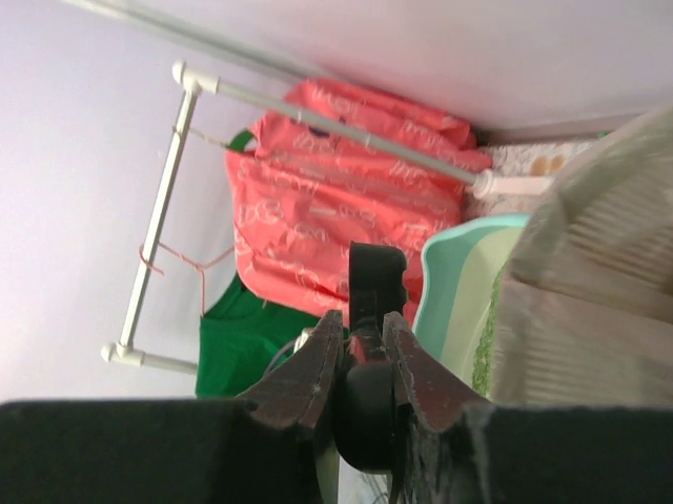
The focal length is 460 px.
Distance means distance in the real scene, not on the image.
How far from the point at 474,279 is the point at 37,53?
0.810m

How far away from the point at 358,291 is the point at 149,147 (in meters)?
0.766

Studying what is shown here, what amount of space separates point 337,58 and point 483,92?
0.771 feet

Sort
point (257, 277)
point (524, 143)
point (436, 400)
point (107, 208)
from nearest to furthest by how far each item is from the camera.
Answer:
point (436, 400)
point (257, 277)
point (524, 143)
point (107, 208)

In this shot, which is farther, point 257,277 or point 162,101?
point 162,101

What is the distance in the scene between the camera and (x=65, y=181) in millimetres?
825

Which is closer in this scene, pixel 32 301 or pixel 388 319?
pixel 388 319

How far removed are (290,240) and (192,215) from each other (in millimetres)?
276

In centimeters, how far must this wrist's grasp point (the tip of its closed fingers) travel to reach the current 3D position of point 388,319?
1.6

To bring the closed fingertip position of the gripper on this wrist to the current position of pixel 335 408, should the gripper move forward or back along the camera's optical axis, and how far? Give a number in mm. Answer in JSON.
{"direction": "back", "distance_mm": 55}

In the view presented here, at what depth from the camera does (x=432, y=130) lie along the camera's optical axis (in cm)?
84.4

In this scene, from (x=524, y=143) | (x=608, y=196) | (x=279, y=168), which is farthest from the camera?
(x=524, y=143)

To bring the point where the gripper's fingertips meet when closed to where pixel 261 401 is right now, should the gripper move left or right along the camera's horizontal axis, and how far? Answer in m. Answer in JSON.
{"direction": "left", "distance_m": 0.022}

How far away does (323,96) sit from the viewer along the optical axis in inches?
30.59

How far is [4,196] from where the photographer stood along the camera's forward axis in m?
0.808

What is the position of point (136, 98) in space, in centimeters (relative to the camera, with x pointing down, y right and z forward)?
(-27.4, -35.5, 83.3)

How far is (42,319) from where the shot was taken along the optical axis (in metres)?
0.835

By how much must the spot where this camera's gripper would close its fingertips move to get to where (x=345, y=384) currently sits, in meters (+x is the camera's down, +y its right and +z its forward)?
(0.009, -0.008, -0.049)

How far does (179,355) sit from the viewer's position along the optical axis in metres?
0.852

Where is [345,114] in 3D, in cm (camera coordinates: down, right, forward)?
(-23.3, 1.6, 77.6)

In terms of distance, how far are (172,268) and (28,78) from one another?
39.1 cm

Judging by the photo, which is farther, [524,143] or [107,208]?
[107,208]

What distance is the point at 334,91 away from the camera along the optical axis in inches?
31.24

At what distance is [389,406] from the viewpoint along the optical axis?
96 millimetres

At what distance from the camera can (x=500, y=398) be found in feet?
0.777

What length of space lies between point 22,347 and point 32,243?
0.185m

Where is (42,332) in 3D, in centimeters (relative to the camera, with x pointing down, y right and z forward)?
(14.3, -52.0, 83.6)
